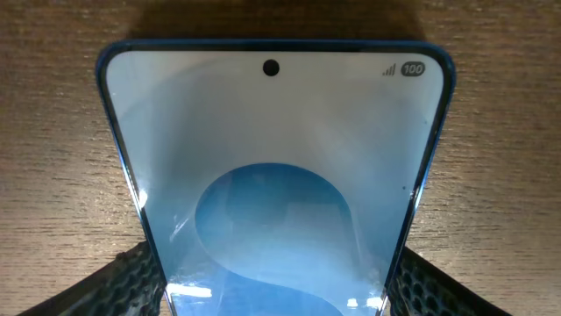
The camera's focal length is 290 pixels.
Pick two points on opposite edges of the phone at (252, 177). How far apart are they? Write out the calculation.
Actual size ≈ 7.4 cm
Edge pixels: (126, 177), (425, 177)
Size in pixels = 425 − 126 = 299 px
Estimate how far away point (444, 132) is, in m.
0.076
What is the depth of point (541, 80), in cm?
6.9
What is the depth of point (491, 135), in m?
0.077
